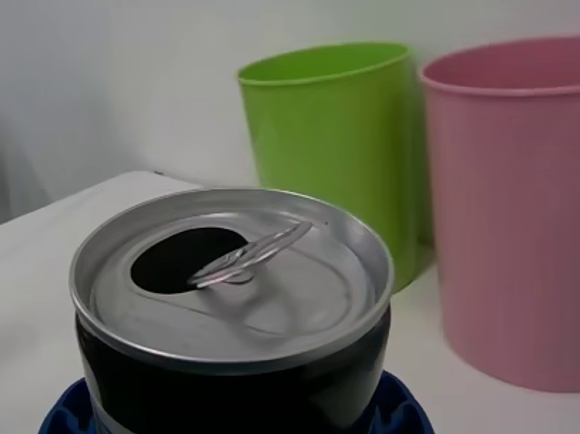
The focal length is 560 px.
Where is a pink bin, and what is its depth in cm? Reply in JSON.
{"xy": [505, 143], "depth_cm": 33.9}
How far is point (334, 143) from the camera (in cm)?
47.5
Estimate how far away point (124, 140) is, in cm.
104.7
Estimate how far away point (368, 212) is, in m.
0.503
